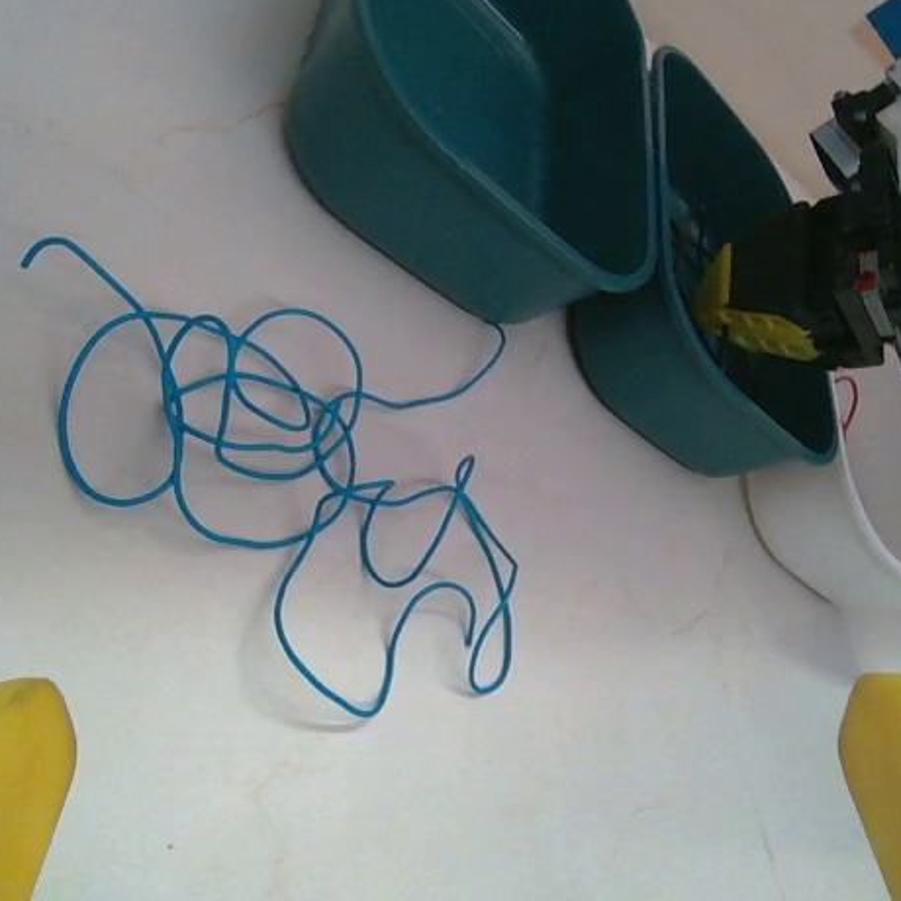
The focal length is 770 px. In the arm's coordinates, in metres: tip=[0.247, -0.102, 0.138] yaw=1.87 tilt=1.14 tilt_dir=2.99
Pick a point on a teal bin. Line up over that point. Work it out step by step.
Teal bin: pixel (465, 118)
Spot straight below the gripper: (76, 782)
Error right in the image ≈ 0.116 m
Error up in the image ≈ 0.308 m
Image right, in the arm's axes = (cos(yaw), sin(yaw)) = (cos(1.87), sin(1.87)) = (-0.295, 0.956)
Image up, in the arm's axes = (-sin(yaw), cos(yaw)) = (-0.956, -0.295)
Move = error right × image right + error up × image up = 0.116 × (-0.295, 0.956) + 0.308 × (-0.956, -0.295) = (-0.329, 0.020) m
New position = tip + move = (0.247, -0.102) + (-0.329, 0.020) = (-0.082, -0.082) m
Distance to move = √((-0.329)² + 0.020²) = 0.330 m
Lined up before moving (within 0.02 m)? 0.330 ≥ 0.02, so no
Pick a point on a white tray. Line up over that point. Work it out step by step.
White tray: pixel (856, 527)
Spot straight below the gripper: (76, 782)
Error right in the image ≈ 0.350 m
Error up in the image ≈ 0.137 m
Image right, in the arm's axes = (cos(yaw), sin(yaw)) = (cos(1.87), sin(1.87)) = (-0.295, 0.956)
Image up, in the arm's axes = (-sin(yaw), cos(yaw)) = (-0.956, -0.295)
Move = error right × image right + error up × image up = 0.350 × (-0.295, 0.956) + 0.137 × (-0.956, -0.295) = (-0.234, 0.294) m
New position = tip + move = (0.247, -0.102) + (-0.234, 0.294) = (0.013, 0.192) m
Distance to move = √((-0.234)² + 0.294²) = 0.376 m
Lined up before moving (within 0.02 m)? 0.376 ≥ 0.02, so no
